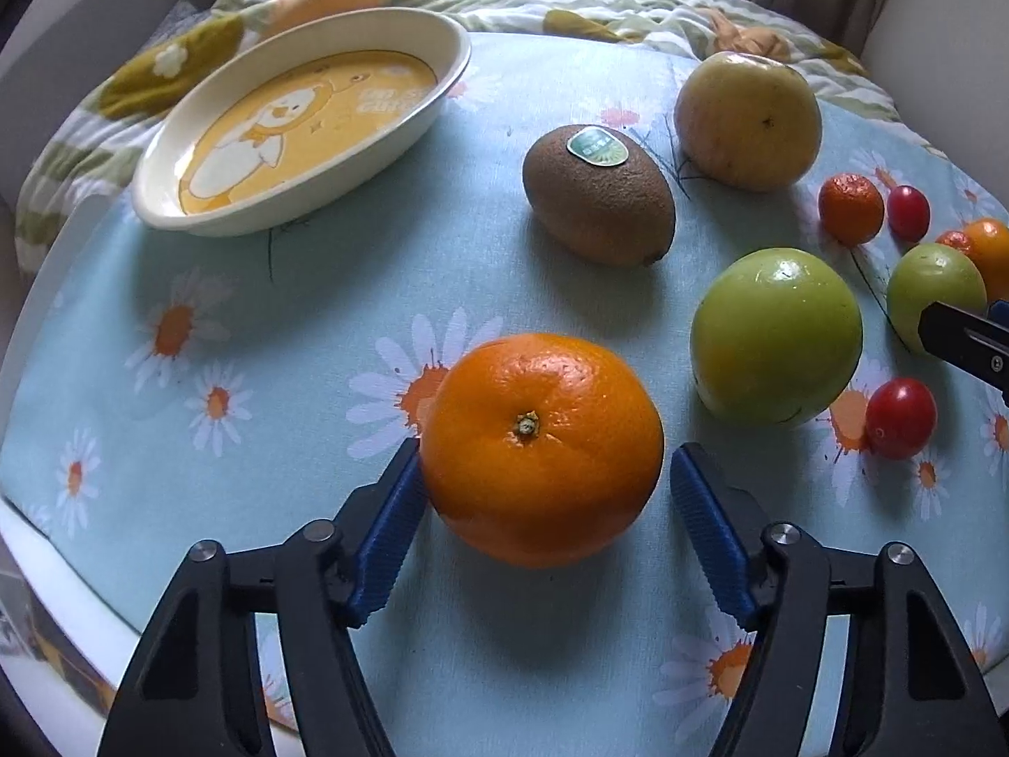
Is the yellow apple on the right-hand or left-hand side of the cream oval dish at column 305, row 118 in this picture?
Right.
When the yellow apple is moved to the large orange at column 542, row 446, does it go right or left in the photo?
Left.
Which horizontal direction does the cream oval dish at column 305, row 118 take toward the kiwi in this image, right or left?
Right.
